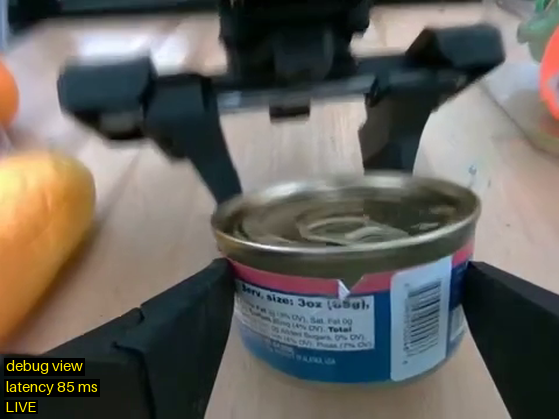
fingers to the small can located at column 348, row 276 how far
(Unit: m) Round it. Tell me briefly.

0.02 metres in a straight line.

